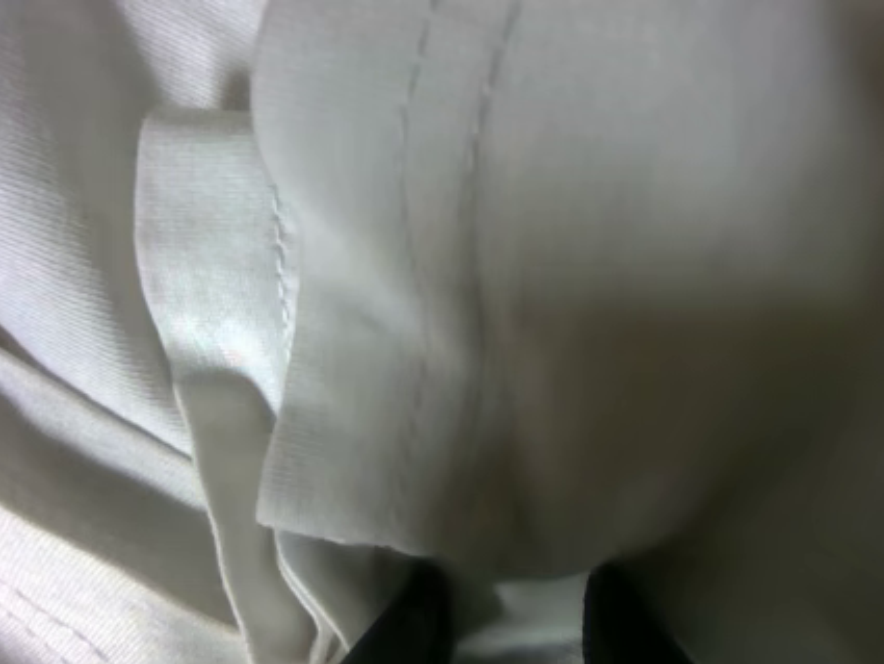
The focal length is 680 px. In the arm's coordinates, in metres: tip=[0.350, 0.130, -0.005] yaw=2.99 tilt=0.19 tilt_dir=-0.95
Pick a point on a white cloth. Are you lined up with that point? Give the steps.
White cloth: at (693, 279)
Going straight down, the gripper lands at: (517, 615)
Offset right in the picture: about 0.021 m
Offset up in the picture: about 0.048 m
Picture right, in the arm's axes = (cos(yaw), sin(yaw)) = (cos(2.99), sin(2.99)) = (-0.989, 0.151)
Picture up, in the arm's axes = (-sin(yaw), cos(yaw)) = (-0.151, -0.989)
Move = offset right * picture right + offset up * picture up = 0.021 * (-0.989, 0.151) + 0.048 * (-0.151, -0.989) = (-0.028, -0.044) m
Goal = tip + move = (0.350, 0.130) + (-0.028, -0.044) = (0.322, 0.086) m
Distance to move = sqrt((-0.028)^2 + (-0.044)^2) = 0.052 m
Lined up (within 0.02 m)? 0.052 >= 0.02, so no
